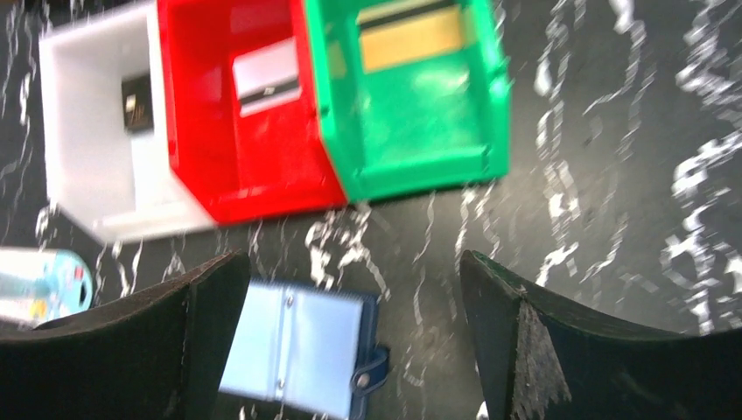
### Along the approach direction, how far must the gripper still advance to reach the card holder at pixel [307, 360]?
about 0.029 m

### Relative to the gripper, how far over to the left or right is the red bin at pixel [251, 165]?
0.101 m to the left

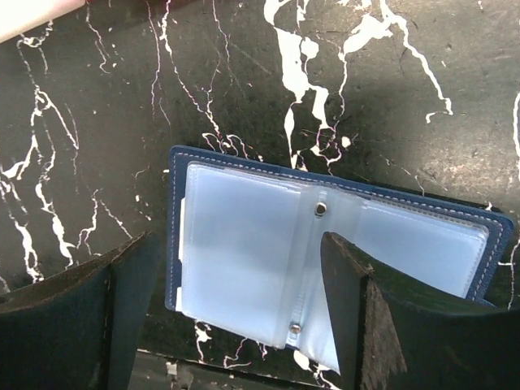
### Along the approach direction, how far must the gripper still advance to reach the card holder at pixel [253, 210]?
about 0.025 m

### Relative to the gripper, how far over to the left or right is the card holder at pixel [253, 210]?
0.007 m to the right

